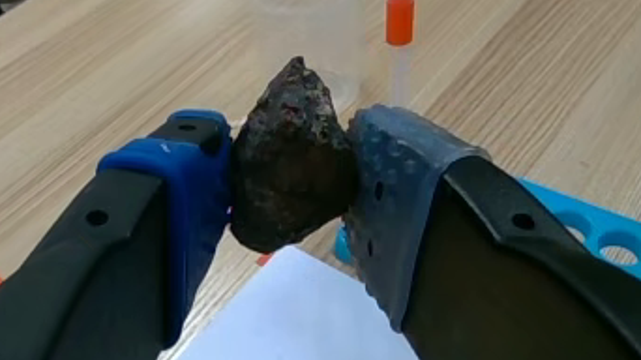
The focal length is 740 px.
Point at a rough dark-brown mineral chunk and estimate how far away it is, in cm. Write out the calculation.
Pixel: (293, 154)
Opposite edges: (233, 175), (342, 130)
Size in the image = √((342 - 233)² + (175 - 130)²) = 118 px
True size ≈ 2.3 cm
Depth = focal length × true size / size in the image = 740 × 2.3 / 118 = 14.4 cm
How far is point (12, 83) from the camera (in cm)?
59.9
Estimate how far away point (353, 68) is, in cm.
50.4
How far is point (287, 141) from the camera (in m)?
0.14
